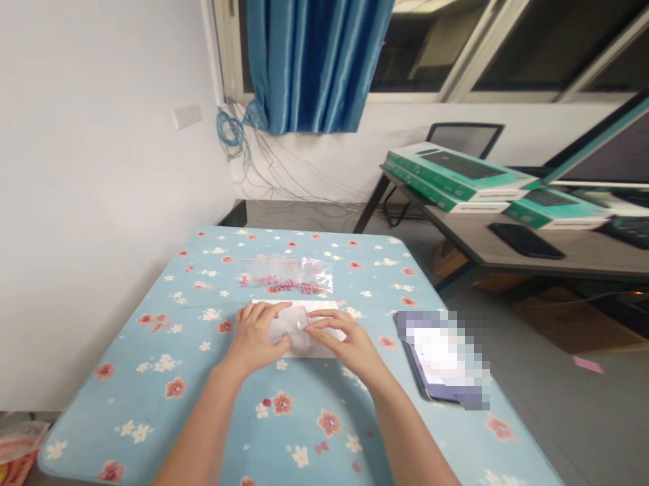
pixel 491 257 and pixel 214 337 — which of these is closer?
pixel 214 337

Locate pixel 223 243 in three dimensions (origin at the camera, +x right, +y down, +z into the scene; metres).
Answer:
(-0.270, 0.002, 0.536)

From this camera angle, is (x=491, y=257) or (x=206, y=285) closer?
(x=206, y=285)

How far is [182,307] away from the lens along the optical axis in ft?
1.180

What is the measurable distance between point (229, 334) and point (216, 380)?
101mm

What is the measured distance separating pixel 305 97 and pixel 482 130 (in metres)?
1.219

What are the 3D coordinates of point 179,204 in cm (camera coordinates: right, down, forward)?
(-63.6, -23.5, 82.7)

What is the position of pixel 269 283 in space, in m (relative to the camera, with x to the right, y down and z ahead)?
(-0.119, 0.116, 0.449)

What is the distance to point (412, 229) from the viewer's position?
188.2 cm

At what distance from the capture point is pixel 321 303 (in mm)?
441

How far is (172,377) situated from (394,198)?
2.213m

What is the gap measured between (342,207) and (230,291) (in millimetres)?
1889

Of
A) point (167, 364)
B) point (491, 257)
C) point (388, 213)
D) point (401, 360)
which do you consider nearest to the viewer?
point (167, 364)

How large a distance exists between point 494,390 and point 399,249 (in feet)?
1.228

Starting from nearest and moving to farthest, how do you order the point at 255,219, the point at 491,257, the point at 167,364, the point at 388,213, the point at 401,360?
the point at 167,364, the point at 401,360, the point at 491,257, the point at 255,219, the point at 388,213

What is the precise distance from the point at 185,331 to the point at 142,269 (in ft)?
1.487

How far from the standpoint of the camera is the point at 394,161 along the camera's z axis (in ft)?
3.337

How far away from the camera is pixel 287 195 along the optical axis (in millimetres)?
2056

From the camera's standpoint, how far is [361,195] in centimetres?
225.1

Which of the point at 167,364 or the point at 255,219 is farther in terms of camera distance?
the point at 255,219

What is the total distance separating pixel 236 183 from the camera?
1834mm

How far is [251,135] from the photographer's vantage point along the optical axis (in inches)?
62.25

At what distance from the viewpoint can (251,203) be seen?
1.957 meters
